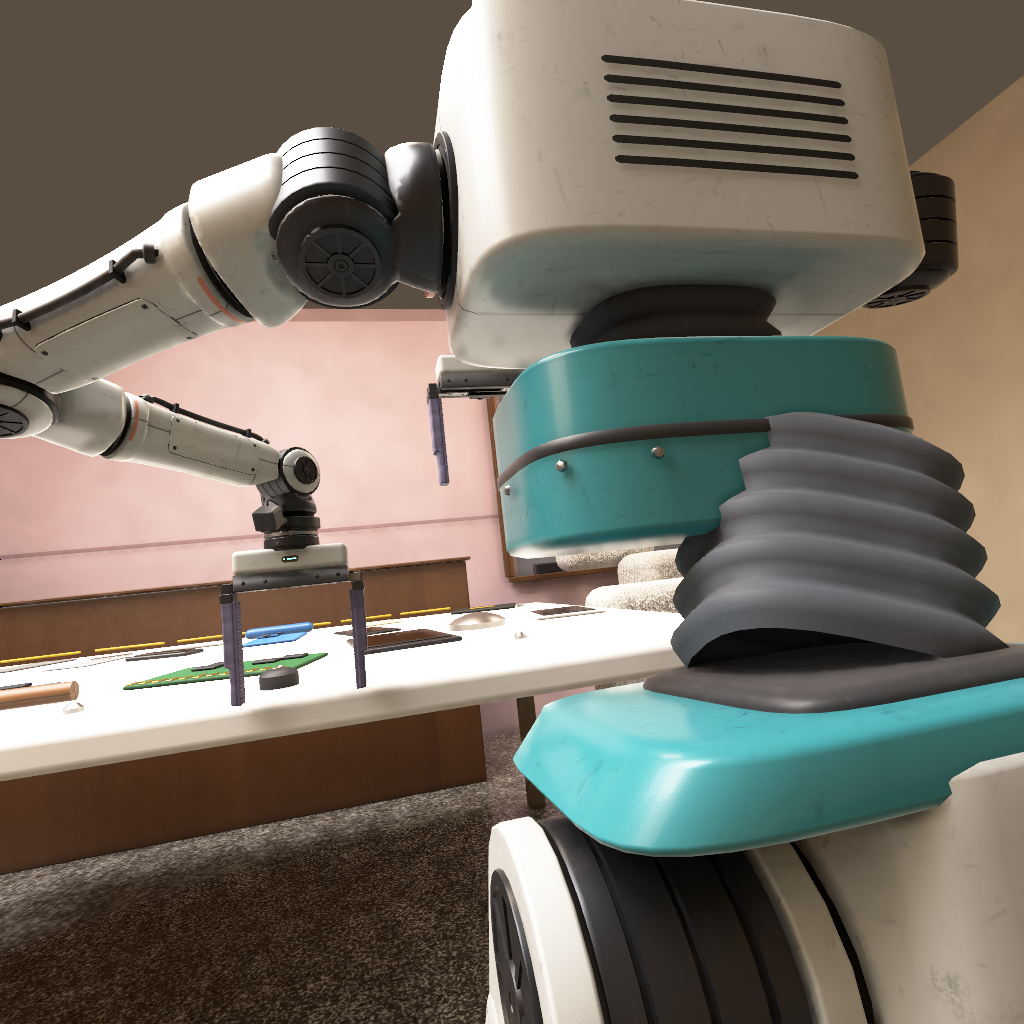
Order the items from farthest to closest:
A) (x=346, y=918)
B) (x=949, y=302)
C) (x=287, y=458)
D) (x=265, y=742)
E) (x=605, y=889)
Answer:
(x=949, y=302), (x=265, y=742), (x=346, y=918), (x=287, y=458), (x=605, y=889)

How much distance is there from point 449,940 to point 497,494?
7.332 ft

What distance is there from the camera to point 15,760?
632 mm

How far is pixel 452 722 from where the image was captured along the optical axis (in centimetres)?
245.2

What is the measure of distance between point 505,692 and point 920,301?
121.20 inches

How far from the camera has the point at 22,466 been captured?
2.831m

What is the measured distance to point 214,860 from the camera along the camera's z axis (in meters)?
1.977

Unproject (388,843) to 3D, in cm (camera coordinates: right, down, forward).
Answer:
(-42.2, 113.3, 196.2)

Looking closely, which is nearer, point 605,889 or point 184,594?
point 605,889

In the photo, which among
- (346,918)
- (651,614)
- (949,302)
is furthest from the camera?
(949,302)

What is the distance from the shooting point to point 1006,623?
2499 mm

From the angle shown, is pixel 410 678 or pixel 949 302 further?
pixel 949 302

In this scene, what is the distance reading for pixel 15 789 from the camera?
208.0 cm

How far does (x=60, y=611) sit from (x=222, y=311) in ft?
7.861

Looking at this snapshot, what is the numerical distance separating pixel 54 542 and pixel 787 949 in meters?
3.506

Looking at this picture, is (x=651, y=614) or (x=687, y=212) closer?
(x=687, y=212)

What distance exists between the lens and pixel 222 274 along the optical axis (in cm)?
37.9

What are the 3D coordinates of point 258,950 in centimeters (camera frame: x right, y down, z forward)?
(-63.5, 109.8, 143.7)

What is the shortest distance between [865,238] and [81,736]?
34.55 inches

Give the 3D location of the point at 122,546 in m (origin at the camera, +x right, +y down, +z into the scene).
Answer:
(-1.953, 0.173, 2.878)

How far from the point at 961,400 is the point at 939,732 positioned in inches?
122.69

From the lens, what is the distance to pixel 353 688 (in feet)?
2.391

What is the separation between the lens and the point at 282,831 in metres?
2.162
